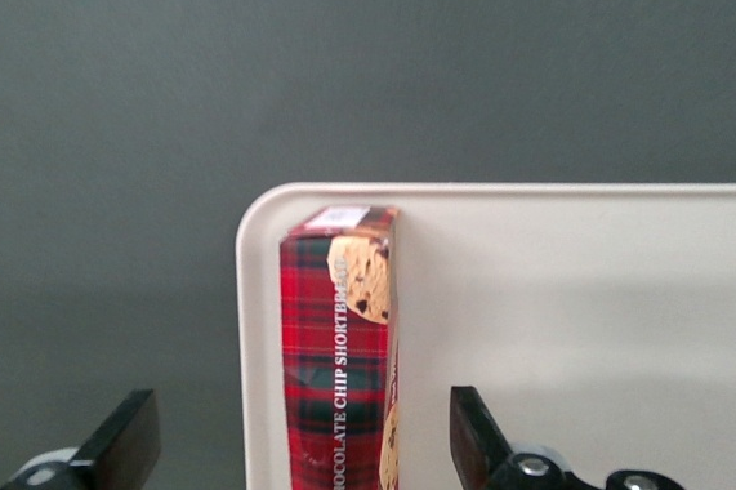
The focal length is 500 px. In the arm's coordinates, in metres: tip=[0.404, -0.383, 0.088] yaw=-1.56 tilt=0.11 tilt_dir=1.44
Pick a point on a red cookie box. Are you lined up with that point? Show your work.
Red cookie box: at (339, 365)
Going straight down, the gripper lands at: (300, 389)
Gap right in the picture ≈ 0.014 m
Gap up in the picture ≈ 0.014 m
Picture right, in the arm's axes = (cos(yaw), sin(yaw)) = (cos(-1.56), sin(-1.56)) = (0.011, -1.000)
Picture up, in the arm's axes = (-sin(yaw), cos(yaw)) = (1.000, 0.011)
Move = gap right × picture right + gap up × picture up = 0.014 × (0.011, -1.000) + 0.014 × (1.000, 0.011) = (0.014, -0.014) m
New position = tip + move = (0.404, -0.383) + (0.014, -0.014) = (0.418, -0.397) m
Distance to move = √(0.014² + (-0.014)²) = 0.01980 m
Lined up (within 0.02 m)? 0.01980 < 0.02, so yes
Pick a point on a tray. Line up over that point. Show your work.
Tray: at (566, 302)
Going straight down, the gripper lands at: (300, 389)
Gap right in the picture ≈ 0.110 m
Gap up in the picture ≈ 0.008 m
Picture right, in the arm's axes = (cos(yaw), sin(yaw)) = (cos(-1.56), sin(-1.56)) = (0.011, -1.000)
Picture up, in the arm's axes = (-sin(yaw), cos(yaw)) = (1.000, 0.011)
Move = gap right × picture right + gap up × picture up = 0.110 × (0.011, -1.000) + 0.008 × (1.000, 0.011) = (0.009, -0.110) m
New position = tip + move = (0.404, -0.383) + (0.009, -0.110) = (0.413, -0.493) m
Distance to move = √(0.009² + (-0.110)²) = 0.110 m
Already lined up (within 0.02 m)? 0.110 ≥ 0.02, so no
